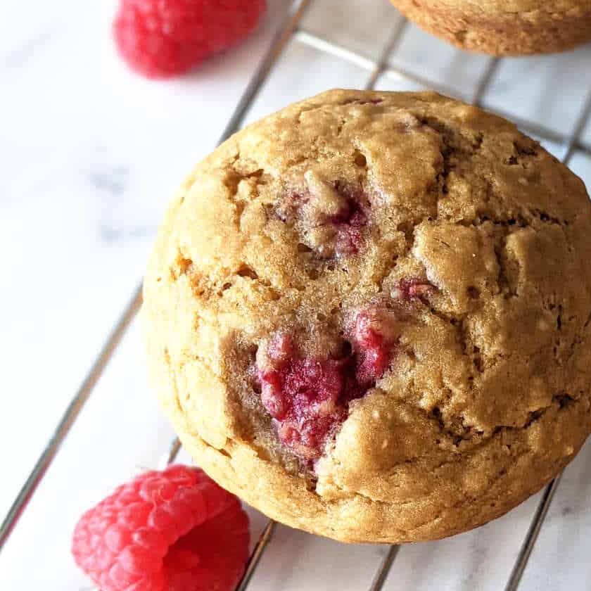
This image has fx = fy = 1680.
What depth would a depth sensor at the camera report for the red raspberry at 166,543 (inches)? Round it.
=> approximately 9 in
